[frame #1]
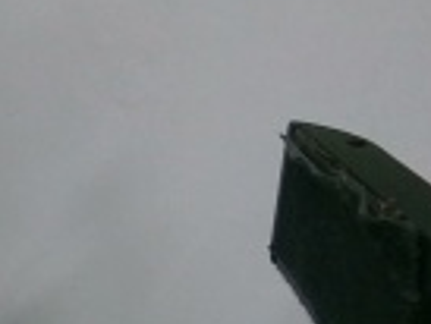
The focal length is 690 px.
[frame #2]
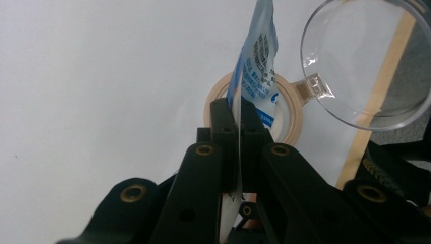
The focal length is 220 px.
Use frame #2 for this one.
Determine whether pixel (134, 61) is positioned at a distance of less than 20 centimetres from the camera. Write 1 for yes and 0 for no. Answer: 0
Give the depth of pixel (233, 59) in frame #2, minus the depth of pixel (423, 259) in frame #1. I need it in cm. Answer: 19.5
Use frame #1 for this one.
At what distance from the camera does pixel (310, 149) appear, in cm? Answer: 10.4
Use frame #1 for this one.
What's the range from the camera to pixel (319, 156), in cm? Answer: 10.2
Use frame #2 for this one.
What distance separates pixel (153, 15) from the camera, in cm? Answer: 27.9
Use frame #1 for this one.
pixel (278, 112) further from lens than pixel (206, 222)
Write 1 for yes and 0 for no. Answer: 1
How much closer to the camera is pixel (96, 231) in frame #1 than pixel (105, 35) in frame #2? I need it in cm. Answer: 12.8
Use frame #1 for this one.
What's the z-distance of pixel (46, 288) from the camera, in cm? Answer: 13.6
